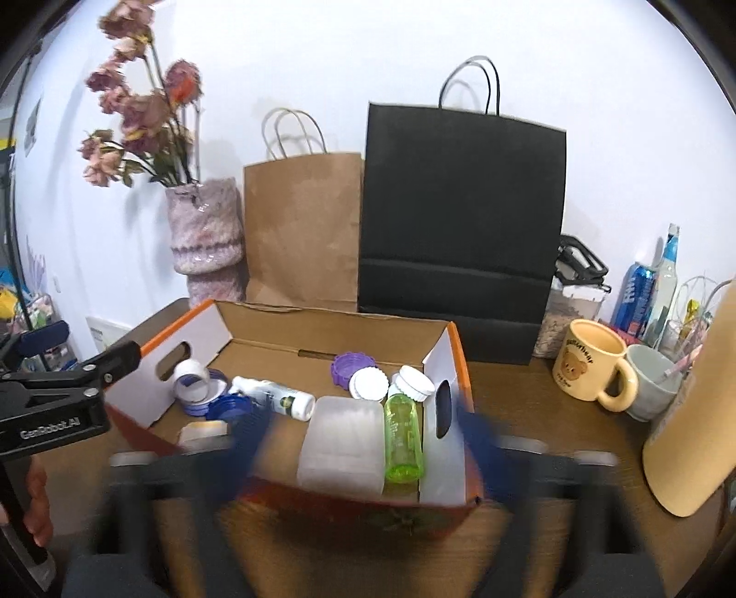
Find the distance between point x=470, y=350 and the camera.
Close to 35.9 centimetres.

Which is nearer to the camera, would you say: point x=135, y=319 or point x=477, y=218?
Point x=477, y=218, by the look of it.

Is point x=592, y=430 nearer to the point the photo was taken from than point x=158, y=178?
yes

